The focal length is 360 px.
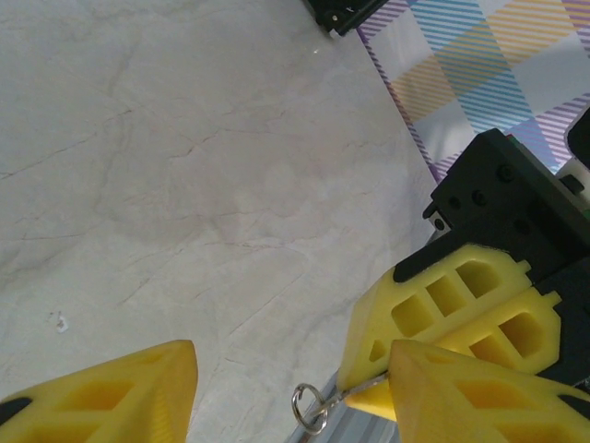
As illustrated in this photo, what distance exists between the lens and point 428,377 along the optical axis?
7.0 cm

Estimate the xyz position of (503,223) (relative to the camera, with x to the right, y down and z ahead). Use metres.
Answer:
(0.068, 0.000, 0.114)

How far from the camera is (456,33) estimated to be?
0.590 m

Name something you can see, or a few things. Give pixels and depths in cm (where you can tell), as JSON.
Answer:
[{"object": "key ring", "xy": [311, 408]}, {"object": "tabletop", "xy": [184, 138], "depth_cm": 30.2}]

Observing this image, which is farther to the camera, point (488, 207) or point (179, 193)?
point (179, 193)

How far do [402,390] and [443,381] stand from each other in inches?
0.73

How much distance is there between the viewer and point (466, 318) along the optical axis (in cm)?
10.3

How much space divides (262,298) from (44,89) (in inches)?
8.52

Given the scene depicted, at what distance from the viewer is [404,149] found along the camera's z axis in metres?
0.593

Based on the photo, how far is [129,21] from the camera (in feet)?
0.990

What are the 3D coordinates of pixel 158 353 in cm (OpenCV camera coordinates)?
(-3.0, 3.0, 8.1)

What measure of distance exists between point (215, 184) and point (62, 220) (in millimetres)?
121

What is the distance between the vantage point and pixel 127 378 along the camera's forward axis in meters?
0.070

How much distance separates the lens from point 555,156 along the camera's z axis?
58.2cm

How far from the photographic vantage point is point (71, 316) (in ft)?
0.682

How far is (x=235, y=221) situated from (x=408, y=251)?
0.283m

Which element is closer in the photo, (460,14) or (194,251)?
(194,251)

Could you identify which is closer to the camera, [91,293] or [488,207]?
[488,207]
